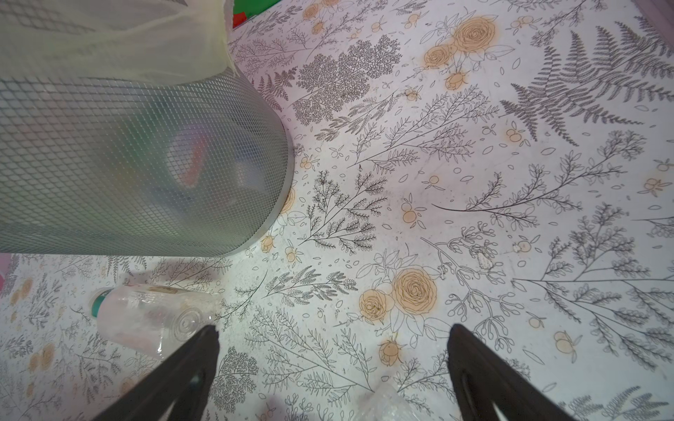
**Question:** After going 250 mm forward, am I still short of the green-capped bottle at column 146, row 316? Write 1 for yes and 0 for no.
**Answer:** 0

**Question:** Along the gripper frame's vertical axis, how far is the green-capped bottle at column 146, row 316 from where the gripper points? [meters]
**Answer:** down 0.127

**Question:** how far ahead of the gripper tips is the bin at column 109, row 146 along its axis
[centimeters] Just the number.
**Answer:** 7.0

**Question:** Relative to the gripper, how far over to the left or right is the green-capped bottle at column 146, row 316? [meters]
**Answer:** left 0.205

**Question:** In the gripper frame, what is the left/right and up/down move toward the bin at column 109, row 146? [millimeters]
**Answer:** left 128; up 57

